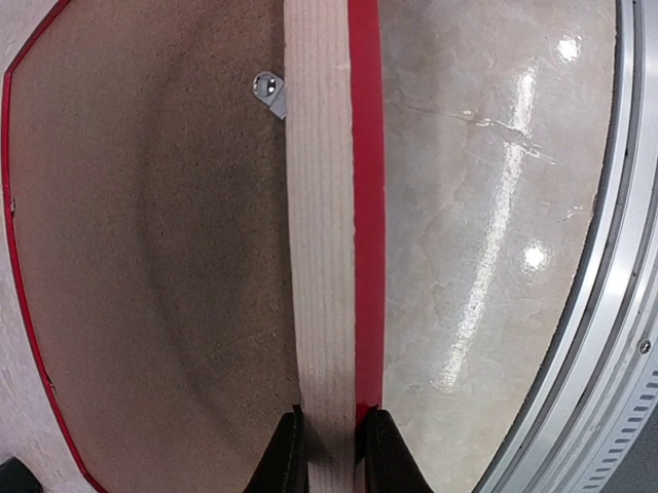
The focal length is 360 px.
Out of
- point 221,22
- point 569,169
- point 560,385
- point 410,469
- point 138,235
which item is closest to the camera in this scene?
point 410,469

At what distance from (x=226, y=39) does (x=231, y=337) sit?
94 millimetres

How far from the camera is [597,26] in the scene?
6.01 inches

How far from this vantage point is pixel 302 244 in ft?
0.247

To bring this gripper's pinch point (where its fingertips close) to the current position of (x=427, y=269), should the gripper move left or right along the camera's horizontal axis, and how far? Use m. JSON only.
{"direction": "right", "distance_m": 0.053}

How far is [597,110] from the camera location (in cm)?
16.5

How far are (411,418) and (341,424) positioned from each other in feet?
0.553

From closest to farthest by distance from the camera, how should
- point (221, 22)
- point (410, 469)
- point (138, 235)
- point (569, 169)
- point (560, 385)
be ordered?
1. point (410, 469)
2. point (221, 22)
3. point (138, 235)
4. point (569, 169)
5. point (560, 385)

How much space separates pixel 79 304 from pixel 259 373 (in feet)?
0.425

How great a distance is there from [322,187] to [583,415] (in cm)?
26.5

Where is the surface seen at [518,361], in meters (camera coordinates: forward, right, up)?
(0.202, 0.120, -0.072)

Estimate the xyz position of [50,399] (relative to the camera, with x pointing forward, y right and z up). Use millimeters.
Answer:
(263, -276, -150)

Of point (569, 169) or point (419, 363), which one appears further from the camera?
point (419, 363)

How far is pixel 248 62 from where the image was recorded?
9.2 centimetres

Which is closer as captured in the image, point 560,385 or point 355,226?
point 355,226

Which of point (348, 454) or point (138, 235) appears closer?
point (348, 454)

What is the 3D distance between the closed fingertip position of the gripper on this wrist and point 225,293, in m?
0.052

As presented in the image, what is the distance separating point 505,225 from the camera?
18.8cm

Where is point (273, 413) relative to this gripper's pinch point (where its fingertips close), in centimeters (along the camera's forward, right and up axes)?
(1.7, -2.0, -0.5)

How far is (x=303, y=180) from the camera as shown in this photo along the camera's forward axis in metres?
0.073

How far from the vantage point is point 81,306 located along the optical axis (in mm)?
166

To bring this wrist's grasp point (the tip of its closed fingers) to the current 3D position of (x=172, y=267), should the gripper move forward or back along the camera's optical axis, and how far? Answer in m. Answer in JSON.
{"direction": "forward", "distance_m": 0.026}

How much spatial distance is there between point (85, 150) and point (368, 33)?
0.456 ft

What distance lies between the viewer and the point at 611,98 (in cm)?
16.1

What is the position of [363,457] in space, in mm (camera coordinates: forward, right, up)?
(69, 7, -45)

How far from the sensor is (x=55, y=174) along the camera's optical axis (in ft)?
0.516

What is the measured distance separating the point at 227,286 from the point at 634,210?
23.4 cm
